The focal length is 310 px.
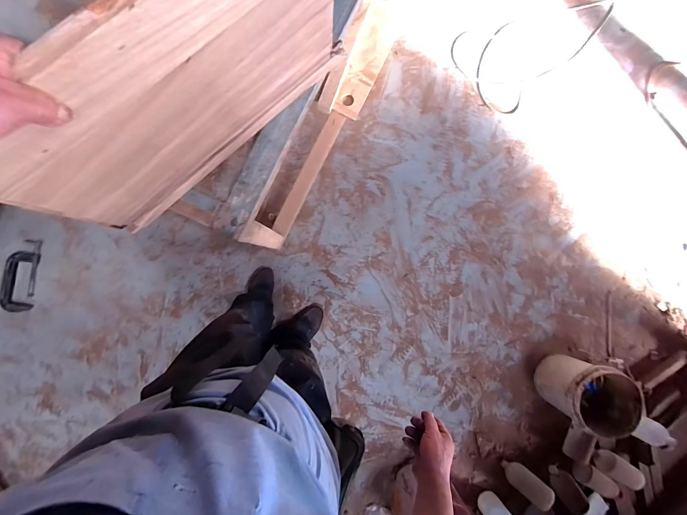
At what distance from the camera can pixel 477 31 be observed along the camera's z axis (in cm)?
128.9

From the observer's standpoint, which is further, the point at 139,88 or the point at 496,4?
the point at 496,4

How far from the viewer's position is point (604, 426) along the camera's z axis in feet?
3.896

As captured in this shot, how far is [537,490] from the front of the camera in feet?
4.066

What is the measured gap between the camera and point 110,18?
0.256m

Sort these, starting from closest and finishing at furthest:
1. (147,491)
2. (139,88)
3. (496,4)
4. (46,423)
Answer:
(147,491) < (139,88) < (46,423) < (496,4)

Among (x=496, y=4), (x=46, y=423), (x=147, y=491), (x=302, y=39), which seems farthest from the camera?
(x=496, y=4)

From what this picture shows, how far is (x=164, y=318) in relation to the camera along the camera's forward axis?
1.230m

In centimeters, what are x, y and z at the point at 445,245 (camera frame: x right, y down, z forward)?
(43.5, -4.9, 131.2)

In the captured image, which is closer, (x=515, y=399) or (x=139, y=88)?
(x=139, y=88)

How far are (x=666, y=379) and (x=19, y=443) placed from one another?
2589 mm

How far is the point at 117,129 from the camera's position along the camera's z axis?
1.149 feet

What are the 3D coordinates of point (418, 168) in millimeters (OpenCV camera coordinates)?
(320, -379, 1320)

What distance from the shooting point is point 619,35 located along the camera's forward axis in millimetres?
1286

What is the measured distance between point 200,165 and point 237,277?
2.648 ft

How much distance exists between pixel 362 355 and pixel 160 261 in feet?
3.006

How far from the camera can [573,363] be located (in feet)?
3.999

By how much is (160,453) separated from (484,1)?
1.790 metres

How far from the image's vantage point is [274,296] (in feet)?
4.166

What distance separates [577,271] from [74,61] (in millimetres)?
1665

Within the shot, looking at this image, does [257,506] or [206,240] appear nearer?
[257,506]

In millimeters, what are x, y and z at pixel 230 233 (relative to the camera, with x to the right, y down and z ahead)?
(-210, -45, 571)

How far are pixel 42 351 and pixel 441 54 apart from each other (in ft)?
6.673
